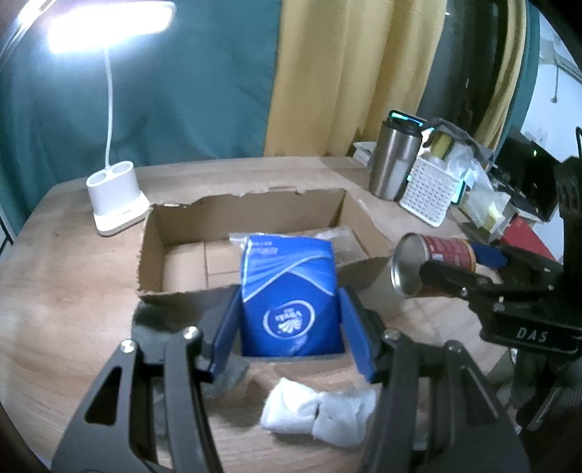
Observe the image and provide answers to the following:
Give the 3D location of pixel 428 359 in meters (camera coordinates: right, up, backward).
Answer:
(0.051, -0.046, -0.062)

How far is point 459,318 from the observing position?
9.15 inches

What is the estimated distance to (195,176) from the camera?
41.3cm

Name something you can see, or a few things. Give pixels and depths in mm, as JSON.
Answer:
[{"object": "cardboard box", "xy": [153, 233], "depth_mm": 218}, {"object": "blue tissue pack", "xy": [291, 295], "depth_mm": 111}]

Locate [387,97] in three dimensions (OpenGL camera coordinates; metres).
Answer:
(0.253, 0.362, -0.463)

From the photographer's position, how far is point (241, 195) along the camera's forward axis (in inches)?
10.08

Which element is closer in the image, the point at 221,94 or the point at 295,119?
the point at 221,94

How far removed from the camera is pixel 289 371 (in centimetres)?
17.9

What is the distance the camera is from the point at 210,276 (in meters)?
0.243

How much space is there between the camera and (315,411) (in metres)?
0.130

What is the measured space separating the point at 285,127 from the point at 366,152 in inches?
8.95

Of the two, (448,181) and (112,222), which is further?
(448,181)

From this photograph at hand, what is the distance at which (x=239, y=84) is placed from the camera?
36.6 cm

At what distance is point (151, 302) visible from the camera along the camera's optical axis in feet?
0.490

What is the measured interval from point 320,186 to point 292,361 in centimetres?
37.9

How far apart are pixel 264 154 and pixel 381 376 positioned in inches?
20.53

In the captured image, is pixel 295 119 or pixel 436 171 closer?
pixel 436 171

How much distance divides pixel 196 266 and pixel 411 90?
0.615 meters
